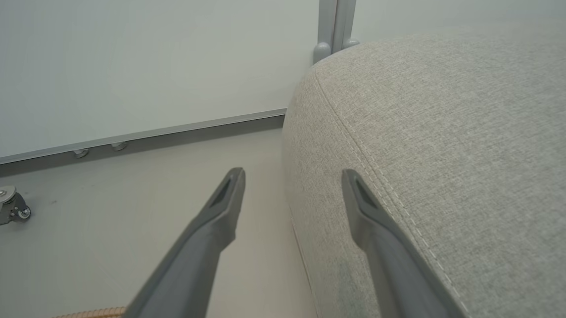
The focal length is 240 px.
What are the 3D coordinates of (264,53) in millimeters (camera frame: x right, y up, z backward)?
(-38, 219, -495)

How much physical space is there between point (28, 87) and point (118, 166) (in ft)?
0.77

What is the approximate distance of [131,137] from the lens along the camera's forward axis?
1.880 feet

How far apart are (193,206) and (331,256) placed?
0.39 metres

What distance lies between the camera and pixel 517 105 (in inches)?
5.96

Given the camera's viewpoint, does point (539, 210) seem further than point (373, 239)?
Yes

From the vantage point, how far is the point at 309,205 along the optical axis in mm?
222

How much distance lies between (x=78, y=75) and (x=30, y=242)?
13.68 inches

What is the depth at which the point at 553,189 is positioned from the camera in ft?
0.36

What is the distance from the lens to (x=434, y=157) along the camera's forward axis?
0.14 meters

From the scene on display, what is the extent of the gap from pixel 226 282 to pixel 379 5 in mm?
591

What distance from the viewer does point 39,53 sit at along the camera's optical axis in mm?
402

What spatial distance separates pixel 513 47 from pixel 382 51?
0.11 meters

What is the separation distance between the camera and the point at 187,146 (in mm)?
632

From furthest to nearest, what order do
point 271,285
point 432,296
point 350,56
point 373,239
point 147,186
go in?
point 147,186
point 271,285
point 350,56
point 373,239
point 432,296

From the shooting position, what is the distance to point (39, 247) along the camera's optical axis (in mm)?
457

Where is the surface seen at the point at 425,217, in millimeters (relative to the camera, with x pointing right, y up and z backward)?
(77, -32, -130)

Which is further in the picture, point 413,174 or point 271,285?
point 271,285

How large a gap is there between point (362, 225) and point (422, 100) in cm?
13.4

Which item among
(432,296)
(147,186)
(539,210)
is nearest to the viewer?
(432,296)

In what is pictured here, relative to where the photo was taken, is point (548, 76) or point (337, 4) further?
point (337, 4)

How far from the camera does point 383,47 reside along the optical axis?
0.24 meters

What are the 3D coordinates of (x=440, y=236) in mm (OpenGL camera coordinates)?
(80, -40, -122)
